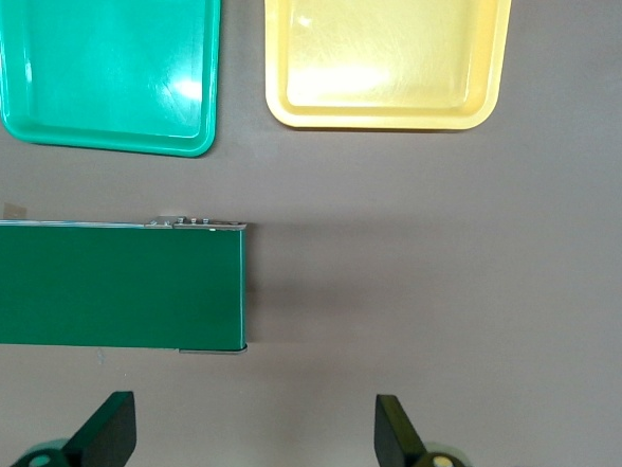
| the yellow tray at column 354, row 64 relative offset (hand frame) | 9 centimetres to the right, 25 centimetres up, 35 centimetres forward |
